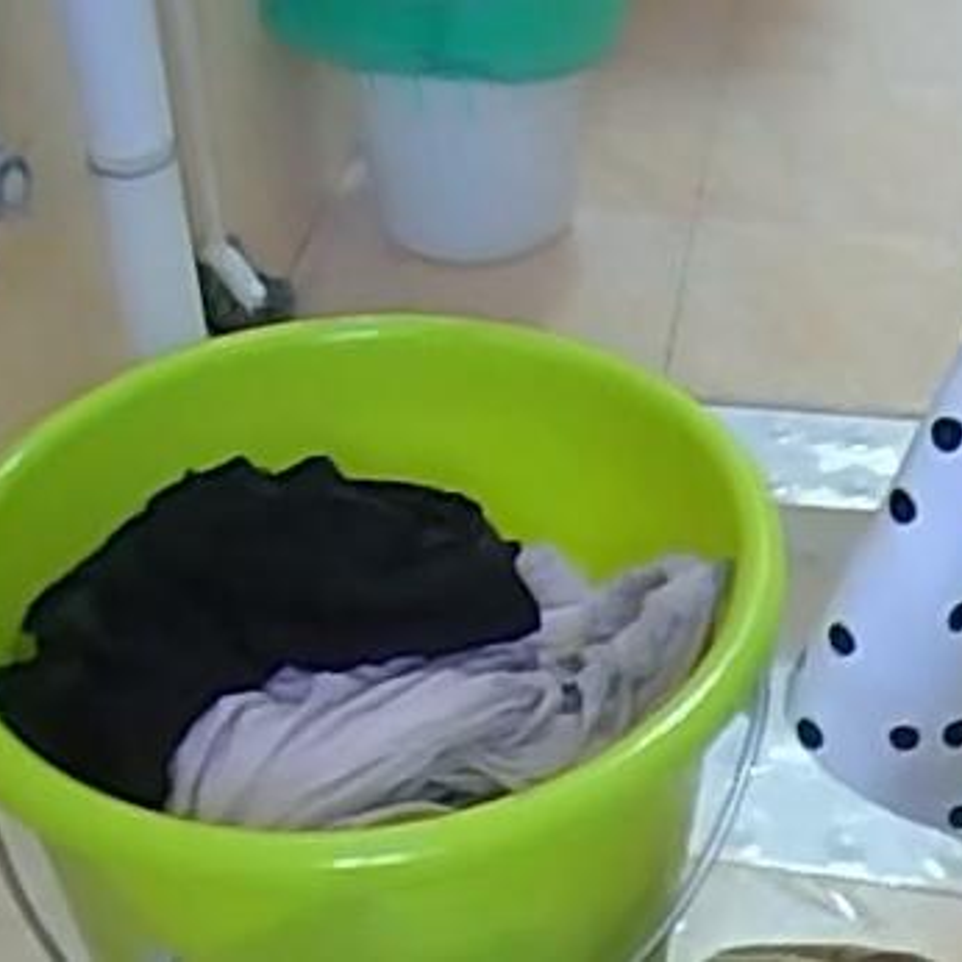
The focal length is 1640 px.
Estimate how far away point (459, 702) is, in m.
0.59
